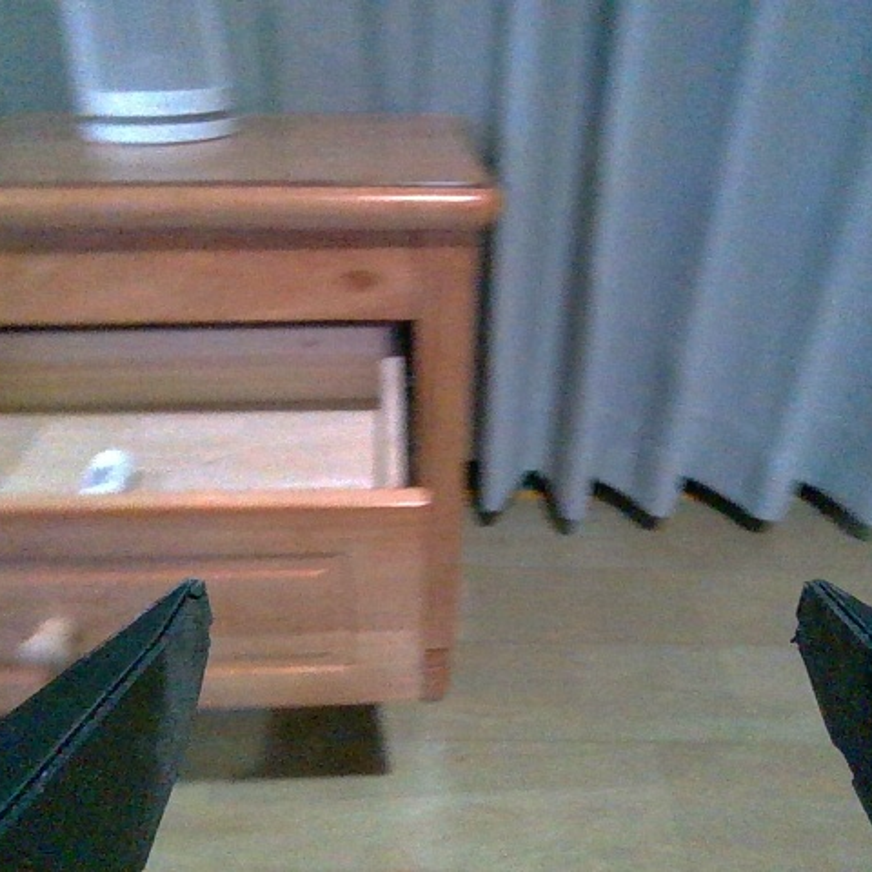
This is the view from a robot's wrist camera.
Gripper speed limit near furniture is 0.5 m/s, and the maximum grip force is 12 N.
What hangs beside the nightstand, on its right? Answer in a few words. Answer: A grey-blue curtain
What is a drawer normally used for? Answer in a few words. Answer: Storing small things
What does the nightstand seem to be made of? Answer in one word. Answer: Wood
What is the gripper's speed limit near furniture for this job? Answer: The speed limit near furniture is 0.5 m/s.
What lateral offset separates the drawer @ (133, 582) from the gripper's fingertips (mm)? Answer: Looks like 171 mm to the left.
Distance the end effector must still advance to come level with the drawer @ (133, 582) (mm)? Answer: Estimated 218 mm.
